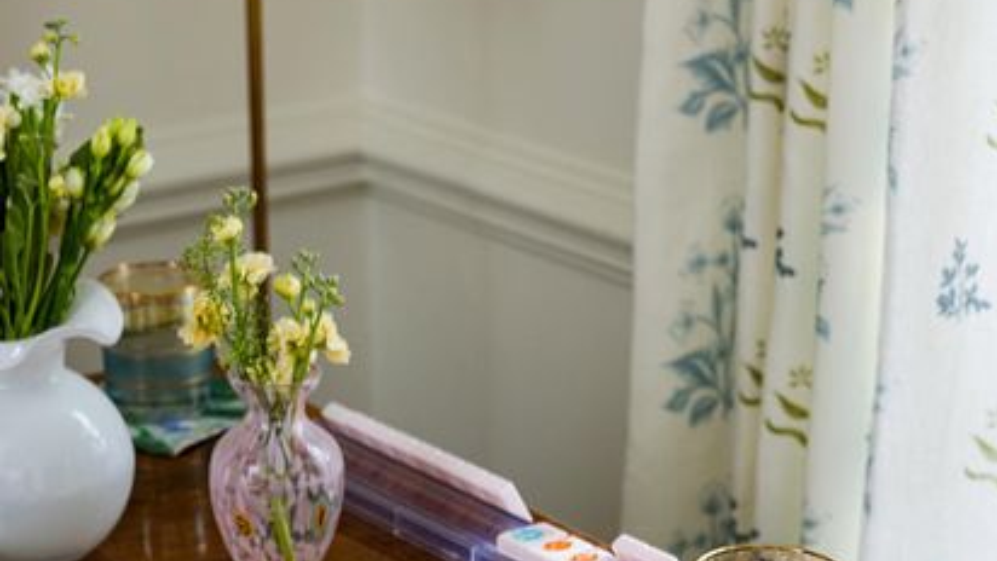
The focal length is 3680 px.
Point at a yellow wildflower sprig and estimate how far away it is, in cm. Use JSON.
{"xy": [260, 303], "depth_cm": 182.5}
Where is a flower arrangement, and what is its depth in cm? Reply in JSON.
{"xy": [274, 392], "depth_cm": 181.4}
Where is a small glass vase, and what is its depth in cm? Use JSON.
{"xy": [277, 489], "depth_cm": 182.1}
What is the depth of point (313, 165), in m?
2.591
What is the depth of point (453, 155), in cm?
254.5
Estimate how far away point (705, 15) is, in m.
2.132
